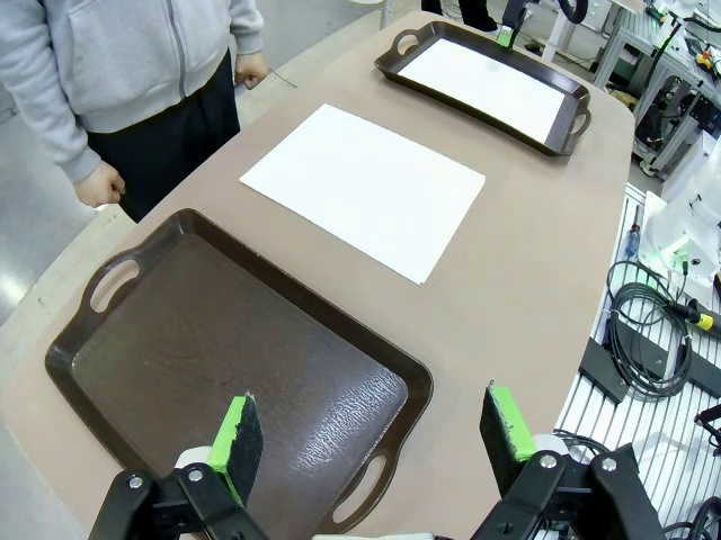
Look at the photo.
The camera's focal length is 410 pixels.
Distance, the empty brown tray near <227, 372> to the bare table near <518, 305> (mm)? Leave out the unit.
360
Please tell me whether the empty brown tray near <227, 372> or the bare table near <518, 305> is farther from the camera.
bare table
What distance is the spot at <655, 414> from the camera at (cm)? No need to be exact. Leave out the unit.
55
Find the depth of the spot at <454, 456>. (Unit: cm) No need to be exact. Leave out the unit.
40
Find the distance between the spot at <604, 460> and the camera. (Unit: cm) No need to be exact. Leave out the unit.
9
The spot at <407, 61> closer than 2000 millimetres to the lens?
Yes
